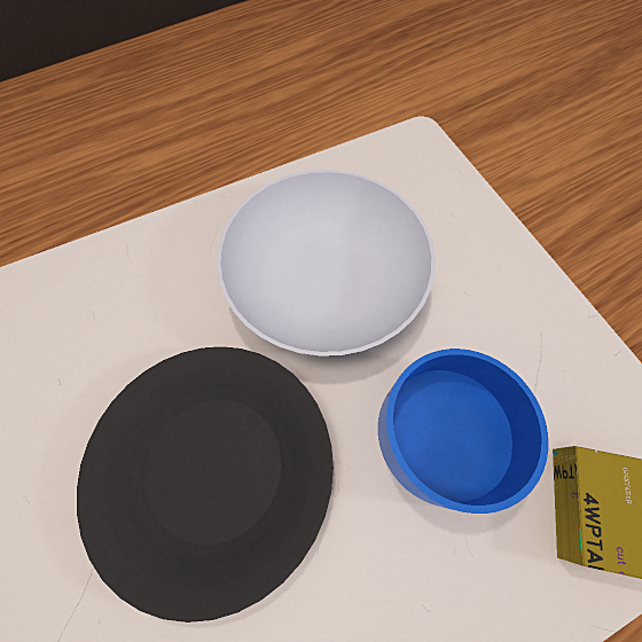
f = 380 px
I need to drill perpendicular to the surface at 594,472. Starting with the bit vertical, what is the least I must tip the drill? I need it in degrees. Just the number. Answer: 0
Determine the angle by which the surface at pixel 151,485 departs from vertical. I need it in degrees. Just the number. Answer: 89
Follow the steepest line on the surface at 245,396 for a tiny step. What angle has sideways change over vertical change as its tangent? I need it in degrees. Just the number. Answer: 65
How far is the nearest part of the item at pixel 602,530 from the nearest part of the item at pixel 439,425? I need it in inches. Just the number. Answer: 1.1
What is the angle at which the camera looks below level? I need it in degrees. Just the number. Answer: 67
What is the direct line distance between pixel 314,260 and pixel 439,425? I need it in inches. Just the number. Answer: 6.8
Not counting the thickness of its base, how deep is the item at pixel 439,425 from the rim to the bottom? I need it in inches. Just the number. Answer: 1.5
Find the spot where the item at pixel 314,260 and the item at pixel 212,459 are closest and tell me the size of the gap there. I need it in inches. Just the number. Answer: 0.6
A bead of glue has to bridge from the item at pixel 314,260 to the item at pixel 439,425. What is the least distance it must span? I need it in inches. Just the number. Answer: 0.9
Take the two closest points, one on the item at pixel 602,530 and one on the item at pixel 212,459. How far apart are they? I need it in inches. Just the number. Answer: 6.1
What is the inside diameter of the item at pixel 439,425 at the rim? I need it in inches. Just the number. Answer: 3.7
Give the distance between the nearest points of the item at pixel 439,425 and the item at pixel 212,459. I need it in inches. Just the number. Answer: 1.4
